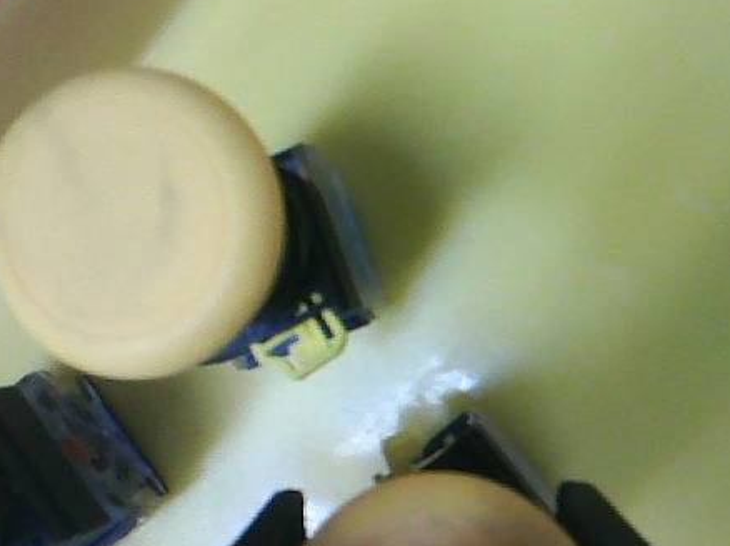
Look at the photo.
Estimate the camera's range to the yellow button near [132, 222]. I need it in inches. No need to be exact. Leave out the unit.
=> 4
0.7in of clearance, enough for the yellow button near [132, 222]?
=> No.
